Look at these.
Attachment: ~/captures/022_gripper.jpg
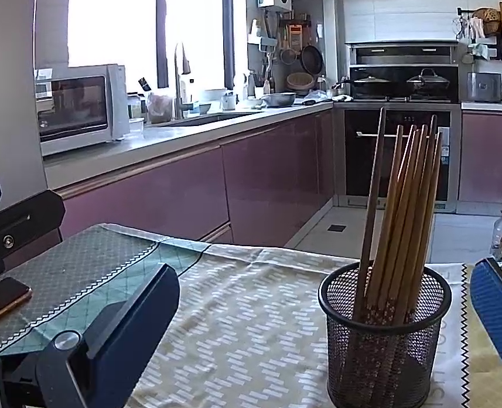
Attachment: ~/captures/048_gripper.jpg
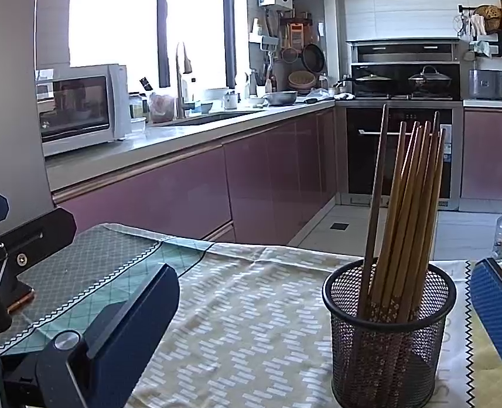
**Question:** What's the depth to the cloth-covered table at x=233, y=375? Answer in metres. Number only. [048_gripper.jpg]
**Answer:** 0.29

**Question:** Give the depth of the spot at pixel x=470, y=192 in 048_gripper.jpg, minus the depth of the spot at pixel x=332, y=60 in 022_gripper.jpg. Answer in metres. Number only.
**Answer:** -0.65

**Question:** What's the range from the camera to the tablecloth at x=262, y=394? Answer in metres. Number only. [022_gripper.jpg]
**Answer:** 0.27

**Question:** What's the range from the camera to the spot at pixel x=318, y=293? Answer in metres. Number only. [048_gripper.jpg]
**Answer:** 0.39

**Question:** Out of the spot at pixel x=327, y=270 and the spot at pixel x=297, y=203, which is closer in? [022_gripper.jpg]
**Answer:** spot at pixel x=327, y=270

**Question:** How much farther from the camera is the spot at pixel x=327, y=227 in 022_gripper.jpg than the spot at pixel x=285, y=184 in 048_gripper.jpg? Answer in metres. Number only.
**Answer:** 0.45

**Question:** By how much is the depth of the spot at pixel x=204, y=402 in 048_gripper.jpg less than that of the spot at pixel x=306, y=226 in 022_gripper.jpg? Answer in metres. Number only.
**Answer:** 1.99

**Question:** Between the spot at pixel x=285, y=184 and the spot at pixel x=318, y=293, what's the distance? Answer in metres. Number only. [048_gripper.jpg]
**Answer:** 1.51

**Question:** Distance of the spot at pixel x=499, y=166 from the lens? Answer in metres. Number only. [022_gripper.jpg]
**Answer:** 1.99

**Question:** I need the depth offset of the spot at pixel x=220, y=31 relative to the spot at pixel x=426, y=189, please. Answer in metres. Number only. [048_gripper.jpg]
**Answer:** 2.15

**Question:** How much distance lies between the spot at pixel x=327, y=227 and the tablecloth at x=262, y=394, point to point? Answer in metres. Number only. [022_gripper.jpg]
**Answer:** 2.13

